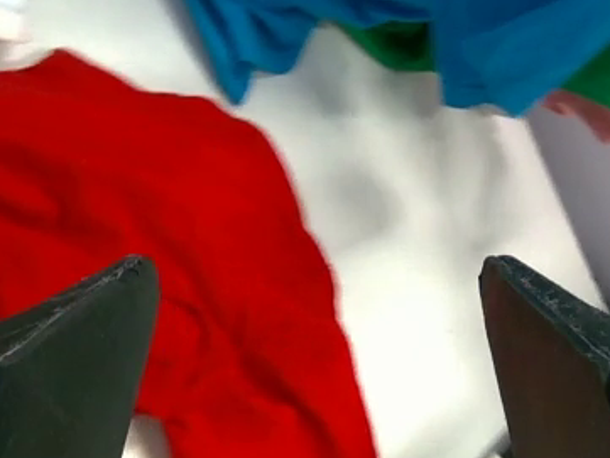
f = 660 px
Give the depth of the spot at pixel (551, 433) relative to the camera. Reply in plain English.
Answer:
Its depth is about 102 millimeters.
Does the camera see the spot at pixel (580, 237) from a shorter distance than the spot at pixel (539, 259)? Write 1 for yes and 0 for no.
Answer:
0
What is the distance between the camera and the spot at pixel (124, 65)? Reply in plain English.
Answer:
That's 405 millimeters.
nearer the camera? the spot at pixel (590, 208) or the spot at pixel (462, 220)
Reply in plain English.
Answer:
The spot at pixel (462, 220).
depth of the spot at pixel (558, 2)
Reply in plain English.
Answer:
About 392 millimeters.
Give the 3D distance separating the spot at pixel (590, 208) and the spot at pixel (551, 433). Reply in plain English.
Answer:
About 795 millimeters.
